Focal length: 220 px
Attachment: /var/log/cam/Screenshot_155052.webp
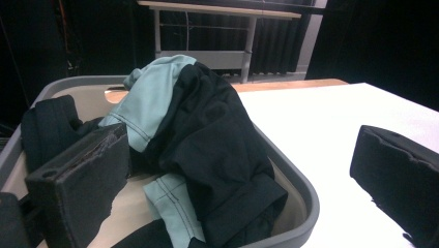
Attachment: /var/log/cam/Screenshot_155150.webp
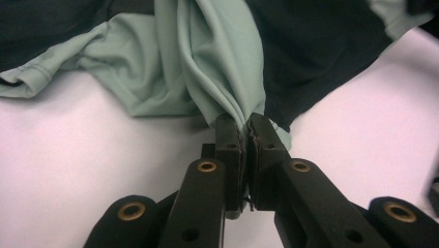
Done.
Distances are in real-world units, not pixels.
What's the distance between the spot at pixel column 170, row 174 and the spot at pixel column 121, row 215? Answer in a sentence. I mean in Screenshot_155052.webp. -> It's about 8.5 centimeters.
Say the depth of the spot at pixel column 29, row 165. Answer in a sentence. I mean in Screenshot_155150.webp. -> The depth is 12.7 centimeters.
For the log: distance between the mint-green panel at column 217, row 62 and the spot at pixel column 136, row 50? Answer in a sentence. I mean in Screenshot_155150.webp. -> That's roughly 9.2 centimeters.
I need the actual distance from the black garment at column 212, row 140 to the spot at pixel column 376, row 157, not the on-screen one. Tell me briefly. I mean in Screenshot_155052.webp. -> Roughly 10.1 centimeters.
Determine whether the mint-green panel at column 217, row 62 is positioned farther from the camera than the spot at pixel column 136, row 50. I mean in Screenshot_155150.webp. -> no
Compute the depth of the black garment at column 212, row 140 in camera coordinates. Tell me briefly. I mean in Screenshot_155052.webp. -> Roughly 15.9 centimeters from the viewpoint.
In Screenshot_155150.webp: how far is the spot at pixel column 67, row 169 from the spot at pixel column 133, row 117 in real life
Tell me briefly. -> ~5.2 centimeters
